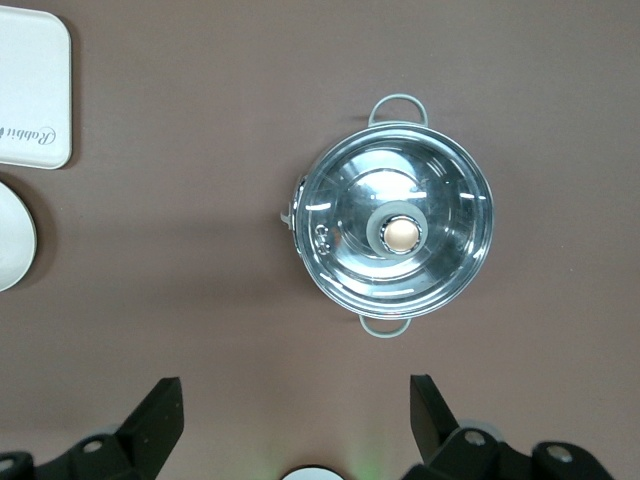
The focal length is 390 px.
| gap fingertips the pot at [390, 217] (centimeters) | 29.4 |
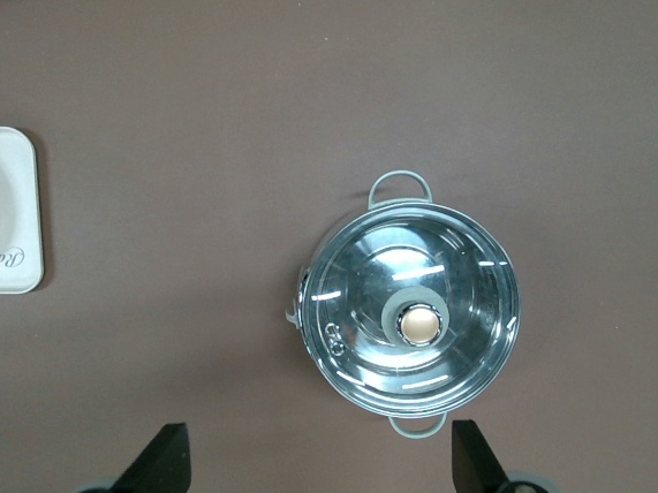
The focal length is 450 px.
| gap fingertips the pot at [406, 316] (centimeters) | 28.9 |
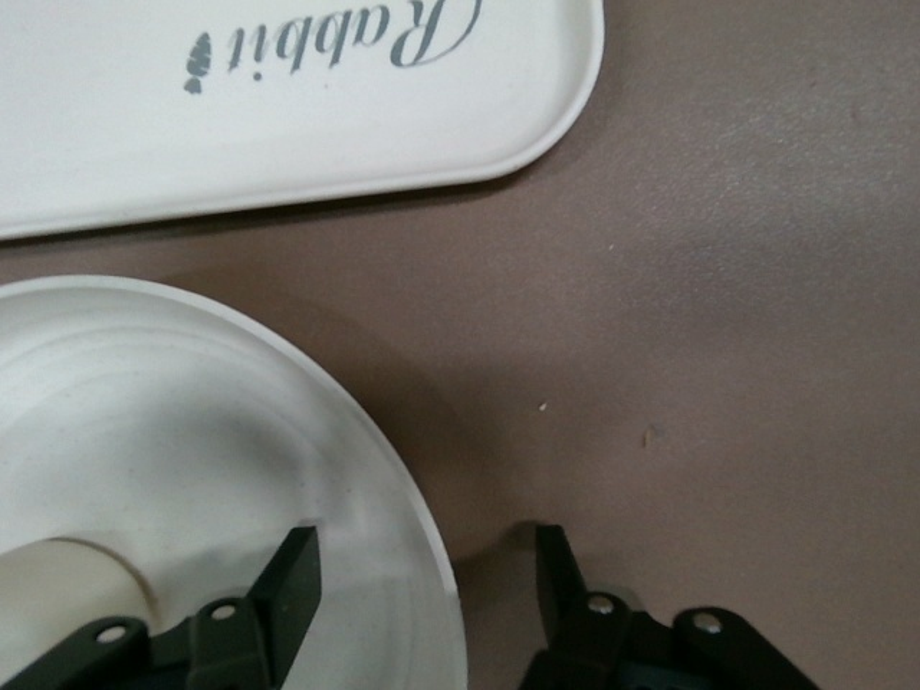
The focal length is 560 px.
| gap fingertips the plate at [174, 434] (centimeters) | 8.2 |
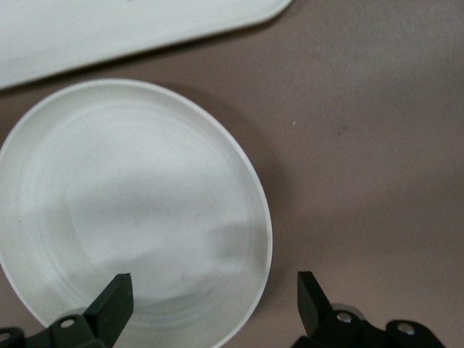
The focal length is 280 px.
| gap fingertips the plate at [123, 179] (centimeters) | 9.7 |
